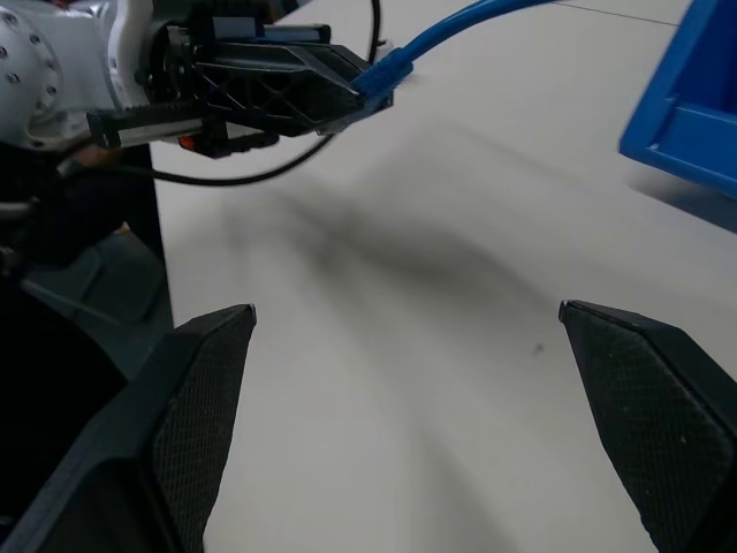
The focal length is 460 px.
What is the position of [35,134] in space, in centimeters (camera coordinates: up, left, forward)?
(7.0, 16.1, 22.2)

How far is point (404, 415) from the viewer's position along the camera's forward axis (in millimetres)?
200

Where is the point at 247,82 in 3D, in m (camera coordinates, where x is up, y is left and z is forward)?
(0.068, 0.041, 0.160)

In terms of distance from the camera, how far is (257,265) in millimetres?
301

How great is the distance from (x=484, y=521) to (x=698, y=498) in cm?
11.9

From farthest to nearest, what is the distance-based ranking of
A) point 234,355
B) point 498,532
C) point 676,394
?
1. point 498,532
2. point 234,355
3. point 676,394

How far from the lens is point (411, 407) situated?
202 millimetres

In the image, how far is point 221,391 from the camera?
0.079 m

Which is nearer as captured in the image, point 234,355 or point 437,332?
point 234,355

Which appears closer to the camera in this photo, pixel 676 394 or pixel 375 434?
pixel 676 394

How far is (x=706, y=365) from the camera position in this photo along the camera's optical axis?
6.7 centimetres

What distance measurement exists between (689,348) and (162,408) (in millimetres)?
79

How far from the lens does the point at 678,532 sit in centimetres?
6.5

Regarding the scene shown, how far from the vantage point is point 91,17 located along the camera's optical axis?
0.197 meters

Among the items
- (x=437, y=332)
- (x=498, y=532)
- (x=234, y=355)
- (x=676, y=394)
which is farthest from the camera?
(x=437, y=332)

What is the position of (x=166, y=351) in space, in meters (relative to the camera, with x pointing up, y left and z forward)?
(-0.012, 0.031, 0.073)

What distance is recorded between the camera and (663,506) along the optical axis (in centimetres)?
6.8

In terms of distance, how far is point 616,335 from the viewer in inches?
3.20

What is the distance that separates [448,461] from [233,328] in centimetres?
12.7

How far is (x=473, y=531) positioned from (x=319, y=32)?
19.5cm

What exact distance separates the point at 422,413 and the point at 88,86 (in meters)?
0.213

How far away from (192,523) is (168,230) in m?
0.337
